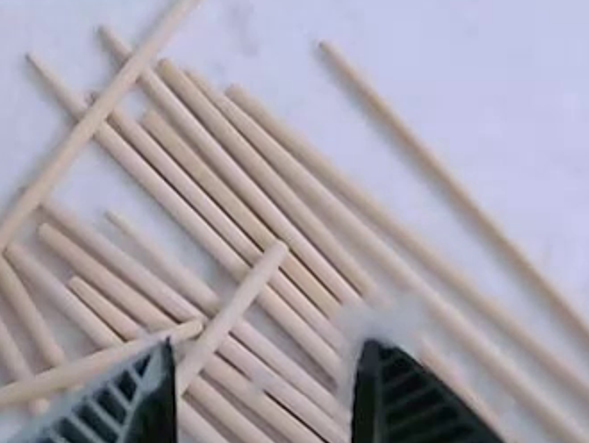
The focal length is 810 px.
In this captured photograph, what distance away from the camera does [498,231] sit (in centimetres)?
22.8

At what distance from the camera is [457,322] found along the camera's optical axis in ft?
0.713

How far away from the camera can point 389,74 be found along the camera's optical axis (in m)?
0.237

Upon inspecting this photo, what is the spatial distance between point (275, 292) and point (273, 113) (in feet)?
0.167

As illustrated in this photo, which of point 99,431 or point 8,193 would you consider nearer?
point 99,431

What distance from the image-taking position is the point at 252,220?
0.695ft

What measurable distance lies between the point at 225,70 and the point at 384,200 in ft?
0.187

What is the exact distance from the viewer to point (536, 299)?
0.747 ft

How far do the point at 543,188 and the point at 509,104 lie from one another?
1.03 inches

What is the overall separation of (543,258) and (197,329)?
0.100 m

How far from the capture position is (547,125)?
0.244 meters

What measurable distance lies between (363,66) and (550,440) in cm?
11.1

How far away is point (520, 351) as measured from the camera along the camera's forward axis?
223 millimetres

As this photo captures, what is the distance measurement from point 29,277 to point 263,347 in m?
0.060

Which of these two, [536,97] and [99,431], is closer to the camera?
[99,431]

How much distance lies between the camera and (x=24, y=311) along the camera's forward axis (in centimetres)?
18.7

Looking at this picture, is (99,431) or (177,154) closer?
(99,431)

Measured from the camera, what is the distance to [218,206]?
21.2 cm

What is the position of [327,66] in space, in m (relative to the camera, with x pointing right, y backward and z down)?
(0.009, -0.233, -0.044)

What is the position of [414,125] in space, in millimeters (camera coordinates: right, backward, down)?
(34, -235, -27)

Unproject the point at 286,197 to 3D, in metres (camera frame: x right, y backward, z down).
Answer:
(-0.002, -0.216, -0.006)
